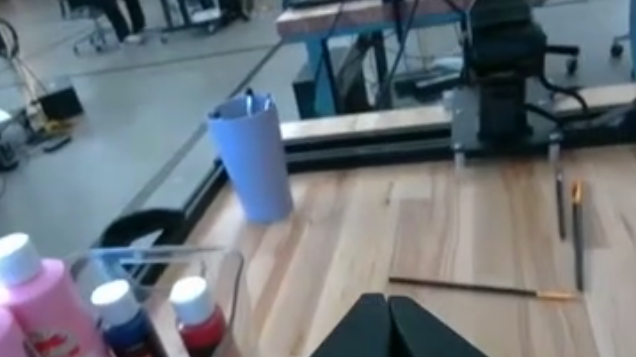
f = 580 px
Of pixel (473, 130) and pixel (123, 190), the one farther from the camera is pixel (123, 190).
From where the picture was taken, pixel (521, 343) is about 41.5 cm away.
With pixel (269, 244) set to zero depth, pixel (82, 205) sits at 241.9 cm.
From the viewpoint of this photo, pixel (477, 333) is 43.6 cm away.
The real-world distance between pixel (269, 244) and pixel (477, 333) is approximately 26.0 cm.
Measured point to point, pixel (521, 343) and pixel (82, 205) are 296.5 cm apart.
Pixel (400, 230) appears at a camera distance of 59.2 cm.
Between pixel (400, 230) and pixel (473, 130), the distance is 19.8 cm.
